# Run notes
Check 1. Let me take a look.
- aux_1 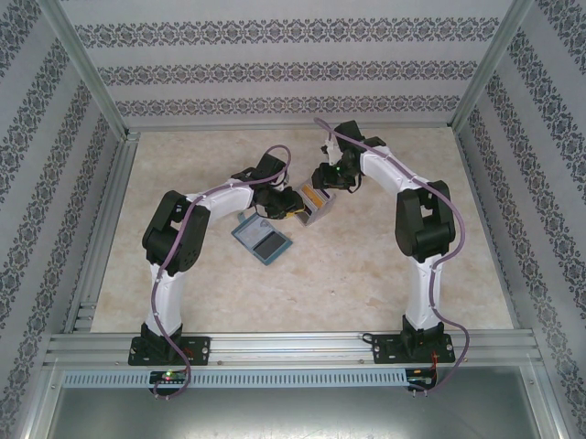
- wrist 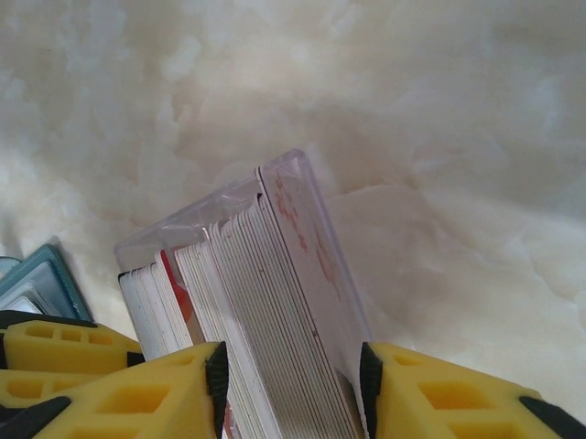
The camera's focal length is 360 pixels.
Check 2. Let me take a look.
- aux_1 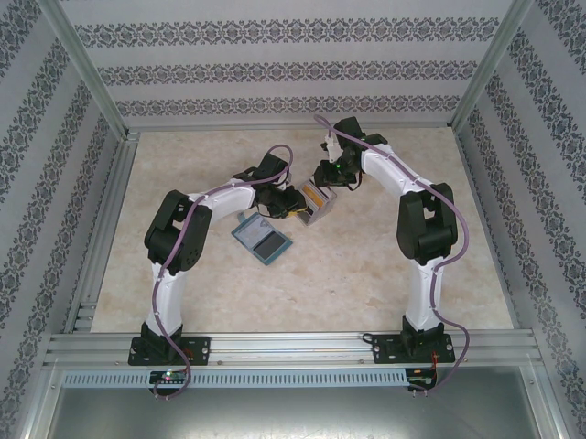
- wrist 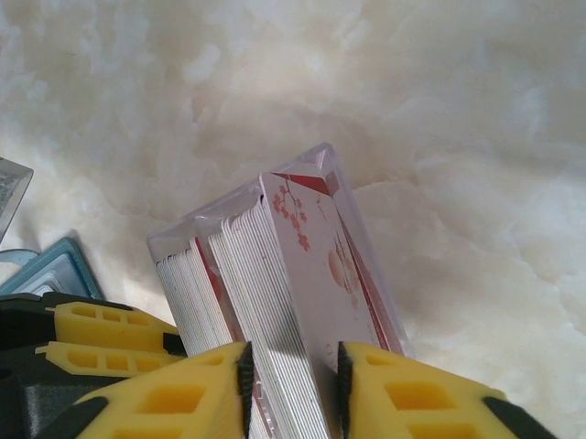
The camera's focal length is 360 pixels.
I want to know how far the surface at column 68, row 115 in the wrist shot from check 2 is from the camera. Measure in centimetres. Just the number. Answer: 23.5
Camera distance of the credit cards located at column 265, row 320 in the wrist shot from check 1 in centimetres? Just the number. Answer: 9.9
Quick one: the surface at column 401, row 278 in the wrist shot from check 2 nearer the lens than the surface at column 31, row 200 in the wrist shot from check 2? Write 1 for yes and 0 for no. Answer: 1
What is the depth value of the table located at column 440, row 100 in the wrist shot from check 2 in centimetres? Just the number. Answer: 15.4
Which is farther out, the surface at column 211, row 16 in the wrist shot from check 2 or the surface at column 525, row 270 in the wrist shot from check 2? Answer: surface at column 211, row 16 in the wrist shot from check 2
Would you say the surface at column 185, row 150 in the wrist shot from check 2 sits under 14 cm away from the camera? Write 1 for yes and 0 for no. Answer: 0
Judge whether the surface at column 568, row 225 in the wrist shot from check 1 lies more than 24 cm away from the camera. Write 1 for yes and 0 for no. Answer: 0
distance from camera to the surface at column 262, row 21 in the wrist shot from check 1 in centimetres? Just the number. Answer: 16.0
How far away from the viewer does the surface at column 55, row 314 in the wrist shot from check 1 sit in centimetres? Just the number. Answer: 22.2
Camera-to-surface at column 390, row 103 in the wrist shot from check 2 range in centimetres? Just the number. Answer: 16.1
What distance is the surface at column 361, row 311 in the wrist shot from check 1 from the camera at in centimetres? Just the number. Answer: 15.9
